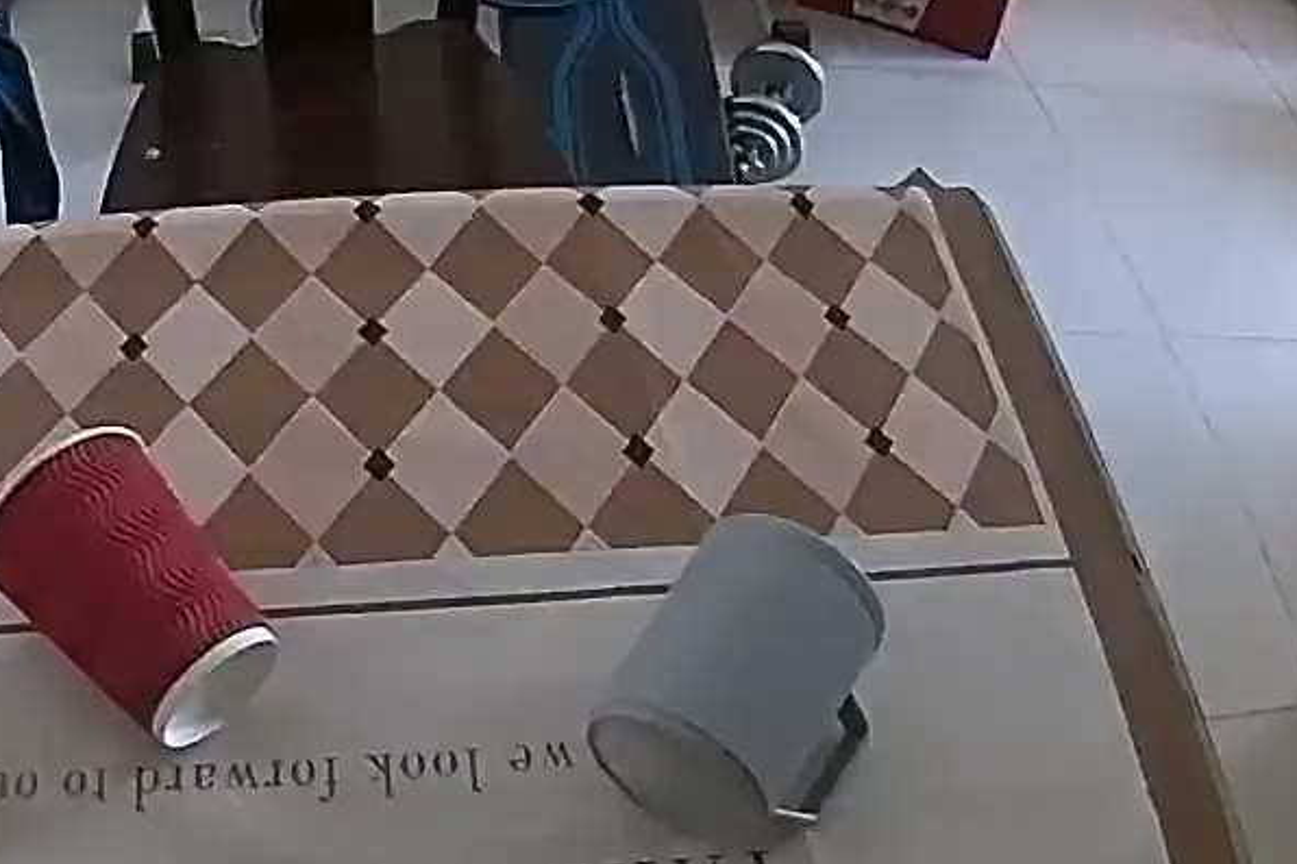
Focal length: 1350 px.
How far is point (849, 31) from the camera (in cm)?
206.8
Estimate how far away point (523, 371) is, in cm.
65.8
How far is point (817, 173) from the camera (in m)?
1.850
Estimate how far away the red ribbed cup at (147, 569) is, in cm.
54.0
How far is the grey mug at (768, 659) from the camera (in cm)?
52.1
